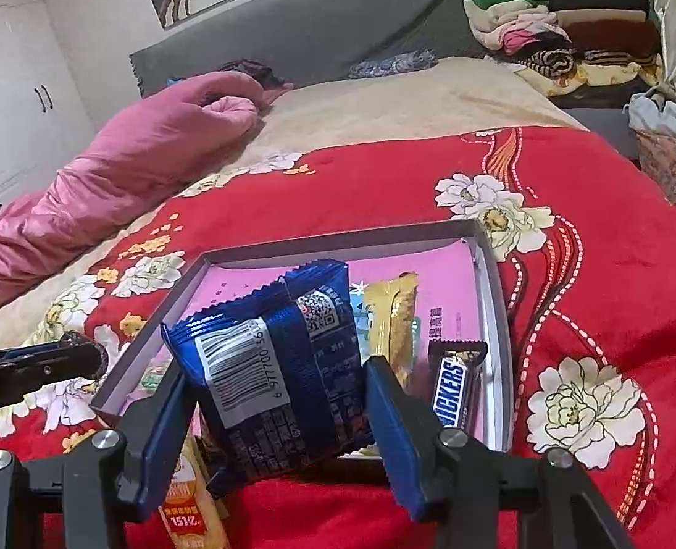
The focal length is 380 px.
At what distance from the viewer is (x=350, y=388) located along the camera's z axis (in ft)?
0.38

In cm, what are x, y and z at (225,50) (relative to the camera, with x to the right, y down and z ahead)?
(-61.8, -131.4, 186.9)

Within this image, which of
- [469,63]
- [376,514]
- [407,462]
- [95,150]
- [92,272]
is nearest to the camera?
[407,462]

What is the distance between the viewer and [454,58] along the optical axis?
1.55 metres

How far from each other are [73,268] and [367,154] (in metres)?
0.61

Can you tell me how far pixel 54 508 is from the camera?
2.07 inches

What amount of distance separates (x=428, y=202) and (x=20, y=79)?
2.91m

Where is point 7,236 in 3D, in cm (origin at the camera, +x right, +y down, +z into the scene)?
(-69.7, -7.9, 57.8)

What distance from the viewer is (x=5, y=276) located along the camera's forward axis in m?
0.58

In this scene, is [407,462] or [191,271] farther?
[191,271]

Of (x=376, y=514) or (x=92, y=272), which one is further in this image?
(x=92, y=272)

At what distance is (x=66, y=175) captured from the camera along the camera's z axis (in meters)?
0.68

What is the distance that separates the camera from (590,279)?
251mm

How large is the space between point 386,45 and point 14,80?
248.7 centimetres

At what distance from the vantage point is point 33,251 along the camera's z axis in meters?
0.61

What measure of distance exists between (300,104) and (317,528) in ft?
4.72

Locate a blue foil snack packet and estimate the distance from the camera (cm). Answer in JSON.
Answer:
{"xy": [269, 366], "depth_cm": 10.3}

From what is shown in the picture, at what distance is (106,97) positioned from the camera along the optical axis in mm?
2216
